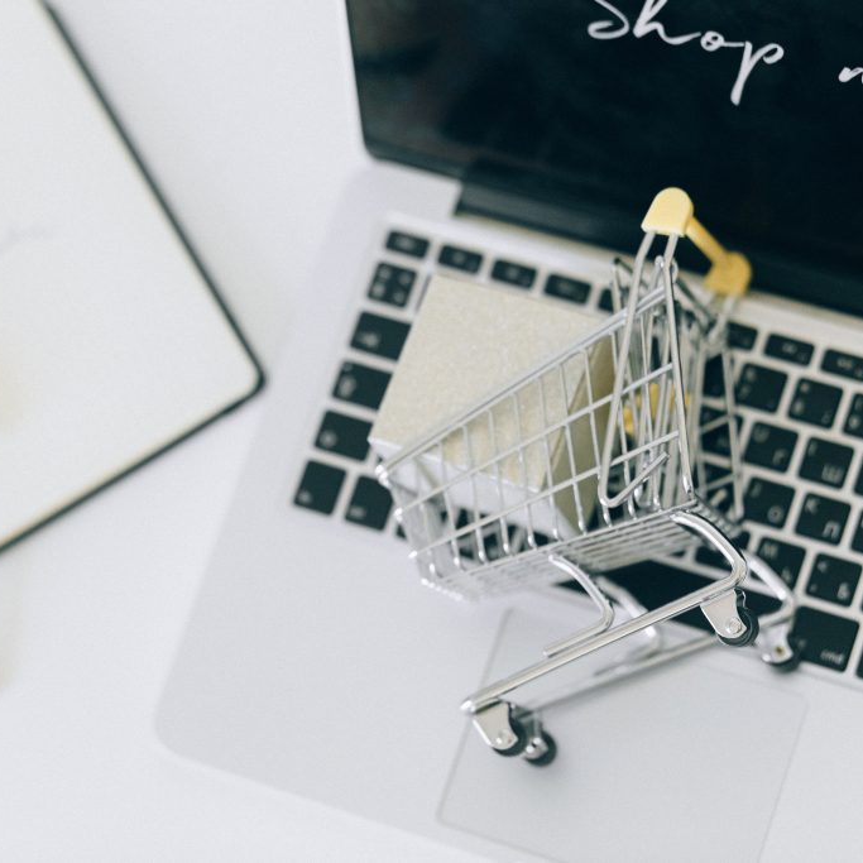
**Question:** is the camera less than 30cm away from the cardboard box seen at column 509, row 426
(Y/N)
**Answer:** N

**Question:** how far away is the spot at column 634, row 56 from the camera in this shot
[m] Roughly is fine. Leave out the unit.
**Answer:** 0.38

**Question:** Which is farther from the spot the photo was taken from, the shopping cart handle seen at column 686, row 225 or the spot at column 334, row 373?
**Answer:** spot at column 334, row 373

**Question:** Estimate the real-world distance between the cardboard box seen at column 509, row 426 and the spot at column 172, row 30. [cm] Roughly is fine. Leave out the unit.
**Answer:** 18

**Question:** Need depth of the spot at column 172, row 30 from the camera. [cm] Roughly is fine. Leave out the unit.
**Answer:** 50

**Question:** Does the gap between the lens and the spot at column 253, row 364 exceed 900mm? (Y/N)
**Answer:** N

